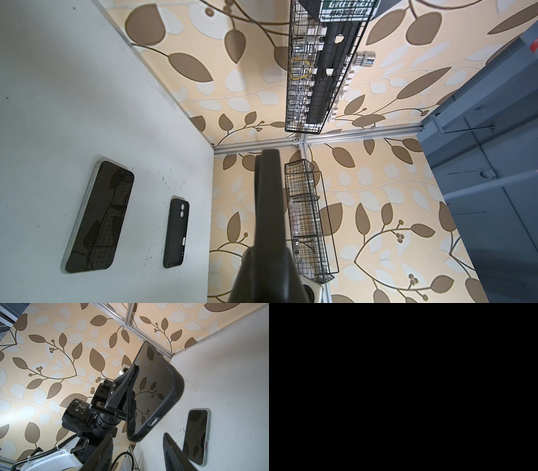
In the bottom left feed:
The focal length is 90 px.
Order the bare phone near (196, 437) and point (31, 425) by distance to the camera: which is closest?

Looks like the bare phone near (196, 437).

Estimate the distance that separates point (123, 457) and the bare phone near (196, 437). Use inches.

~23.1 inches

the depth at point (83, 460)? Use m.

The depth is 0.235 metres.

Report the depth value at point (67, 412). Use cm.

Estimated at 20.9 centimetres.

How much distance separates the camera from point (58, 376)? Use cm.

That's 59.1 centimetres.

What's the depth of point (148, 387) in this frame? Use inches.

It's 3.7 inches away.

